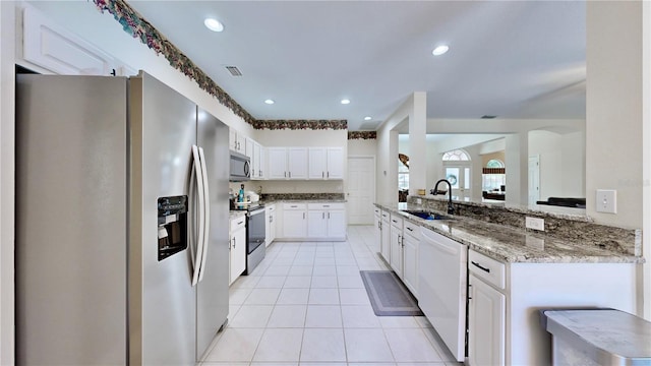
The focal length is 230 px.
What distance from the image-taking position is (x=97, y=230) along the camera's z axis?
42.5 inches

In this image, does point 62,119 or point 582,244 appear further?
point 582,244

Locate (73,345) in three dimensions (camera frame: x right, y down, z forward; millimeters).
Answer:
(-1171, 754, 1073)

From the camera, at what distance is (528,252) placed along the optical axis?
3.94 ft

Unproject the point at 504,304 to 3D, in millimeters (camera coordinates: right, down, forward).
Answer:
(906, 617, 1172)

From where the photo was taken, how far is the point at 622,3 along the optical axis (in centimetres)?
119

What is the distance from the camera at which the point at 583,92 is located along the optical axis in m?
3.81

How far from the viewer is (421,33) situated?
2244mm

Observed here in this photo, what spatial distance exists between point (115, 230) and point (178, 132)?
0.59 metres

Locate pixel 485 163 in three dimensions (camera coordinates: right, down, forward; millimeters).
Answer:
(7652, -947, 11023)

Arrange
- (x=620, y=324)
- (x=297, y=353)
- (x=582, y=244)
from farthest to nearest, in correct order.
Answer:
1. (x=297, y=353)
2. (x=582, y=244)
3. (x=620, y=324)

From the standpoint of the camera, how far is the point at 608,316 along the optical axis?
104 cm

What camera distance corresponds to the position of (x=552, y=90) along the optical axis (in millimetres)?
3773

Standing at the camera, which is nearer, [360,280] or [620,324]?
[620,324]

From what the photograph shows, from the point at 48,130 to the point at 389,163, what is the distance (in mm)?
5060

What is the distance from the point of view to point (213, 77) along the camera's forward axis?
127 inches

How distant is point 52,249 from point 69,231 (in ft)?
0.37

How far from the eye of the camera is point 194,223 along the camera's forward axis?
4.81 ft

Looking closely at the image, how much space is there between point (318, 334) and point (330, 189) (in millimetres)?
3999

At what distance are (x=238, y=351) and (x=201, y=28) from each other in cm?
282

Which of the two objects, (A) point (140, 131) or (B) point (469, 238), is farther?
(B) point (469, 238)

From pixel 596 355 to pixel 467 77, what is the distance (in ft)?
11.0

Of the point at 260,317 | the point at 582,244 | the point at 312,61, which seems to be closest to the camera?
the point at 582,244
